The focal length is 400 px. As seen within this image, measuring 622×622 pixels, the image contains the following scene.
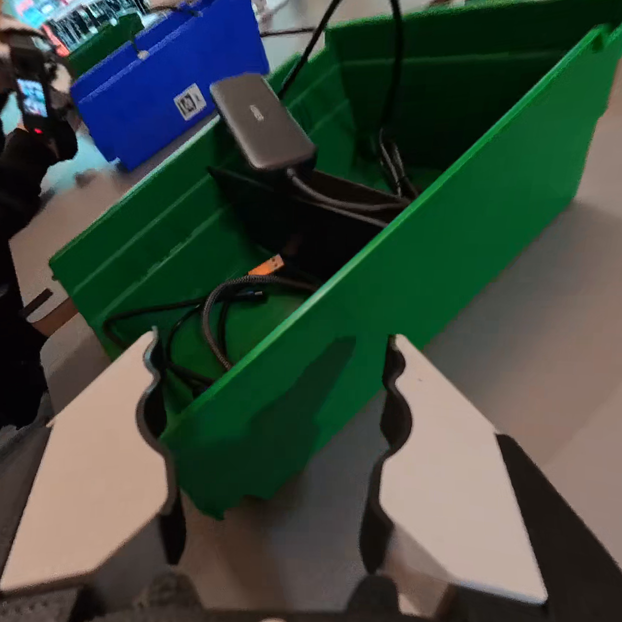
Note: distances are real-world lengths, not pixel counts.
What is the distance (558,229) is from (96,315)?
0.317 m

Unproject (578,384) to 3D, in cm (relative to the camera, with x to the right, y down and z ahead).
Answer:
(12.5, 3.7, 19.9)

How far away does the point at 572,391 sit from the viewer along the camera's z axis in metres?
0.198

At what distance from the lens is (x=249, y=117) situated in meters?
0.274

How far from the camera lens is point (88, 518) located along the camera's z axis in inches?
2.42

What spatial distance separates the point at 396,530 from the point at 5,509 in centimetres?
6.8

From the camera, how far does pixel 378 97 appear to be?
1.135 ft

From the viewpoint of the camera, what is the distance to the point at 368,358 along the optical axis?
0.649ft

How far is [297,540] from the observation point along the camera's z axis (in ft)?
0.621

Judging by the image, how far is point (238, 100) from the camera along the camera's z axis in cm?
29.0

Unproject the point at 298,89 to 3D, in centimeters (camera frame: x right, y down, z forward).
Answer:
(-1.3, -16.8, 34.2)

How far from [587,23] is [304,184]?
0.487ft

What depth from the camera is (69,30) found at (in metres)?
4.815

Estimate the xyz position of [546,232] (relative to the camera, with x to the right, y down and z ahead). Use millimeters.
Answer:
(141, -44, 269)

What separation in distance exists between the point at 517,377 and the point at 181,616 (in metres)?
0.204

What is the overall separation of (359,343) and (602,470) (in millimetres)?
113

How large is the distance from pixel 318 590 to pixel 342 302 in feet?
0.436

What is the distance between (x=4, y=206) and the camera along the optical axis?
0.651 m
